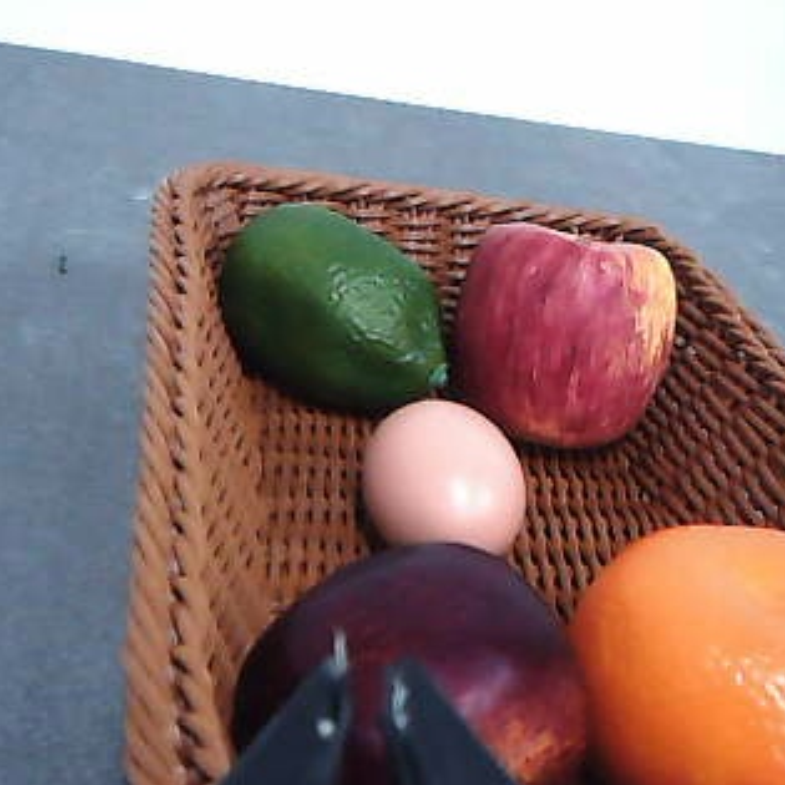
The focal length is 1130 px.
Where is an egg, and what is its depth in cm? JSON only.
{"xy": [447, 479], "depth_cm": 29.1}
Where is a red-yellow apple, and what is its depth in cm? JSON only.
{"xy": [561, 337], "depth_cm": 34.3}
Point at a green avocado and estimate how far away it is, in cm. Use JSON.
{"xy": [330, 310], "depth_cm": 35.0}
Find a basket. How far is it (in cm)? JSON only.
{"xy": [203, 527], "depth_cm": 23.2}
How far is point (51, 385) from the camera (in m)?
0.377
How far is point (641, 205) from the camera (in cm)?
65.0
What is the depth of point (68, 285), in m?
0.438
